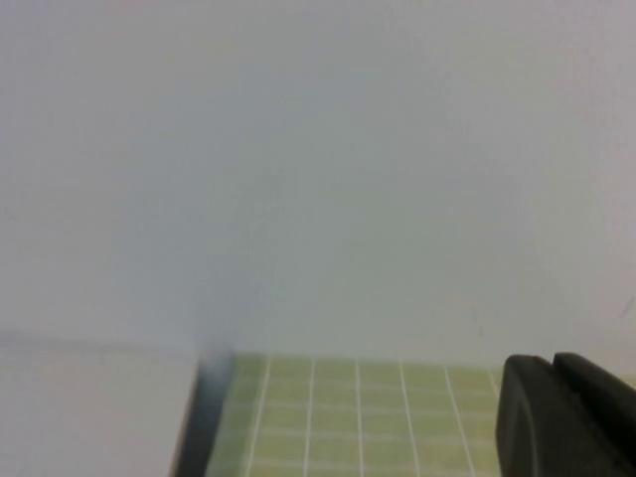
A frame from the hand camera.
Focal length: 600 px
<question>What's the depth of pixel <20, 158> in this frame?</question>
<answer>22.9 in</answer>
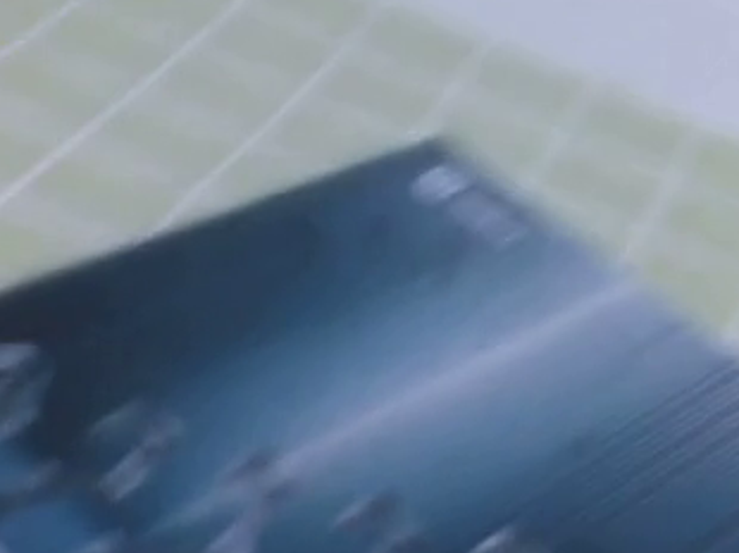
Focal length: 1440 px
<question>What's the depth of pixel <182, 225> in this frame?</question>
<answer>19.8 in</answer>
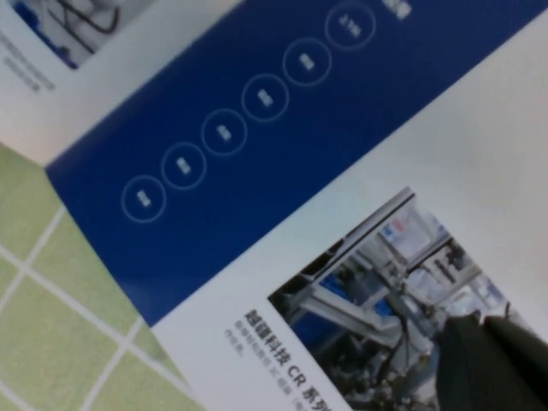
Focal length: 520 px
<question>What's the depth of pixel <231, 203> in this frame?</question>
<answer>7.1 in</answer>
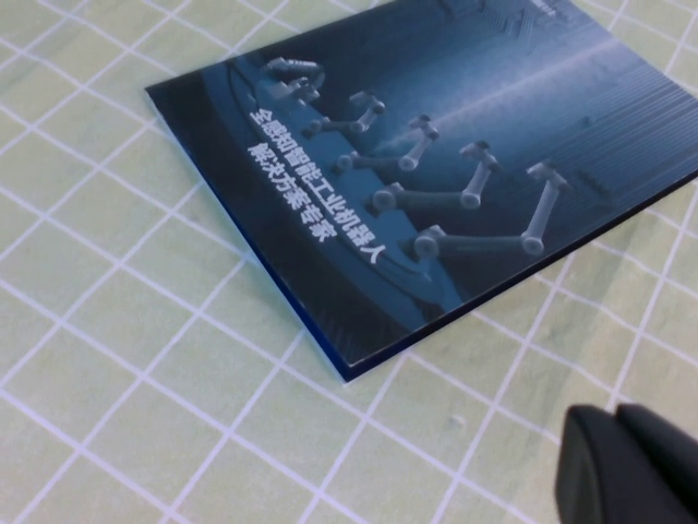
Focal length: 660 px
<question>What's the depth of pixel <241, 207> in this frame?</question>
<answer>14.2 in</answer>
